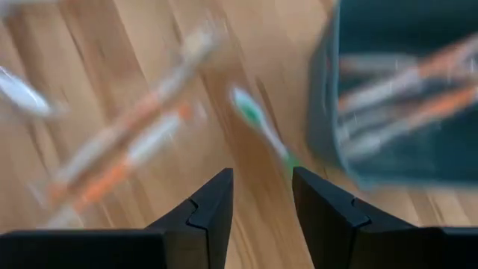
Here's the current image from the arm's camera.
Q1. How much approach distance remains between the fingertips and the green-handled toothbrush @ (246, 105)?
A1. About 0.098 m

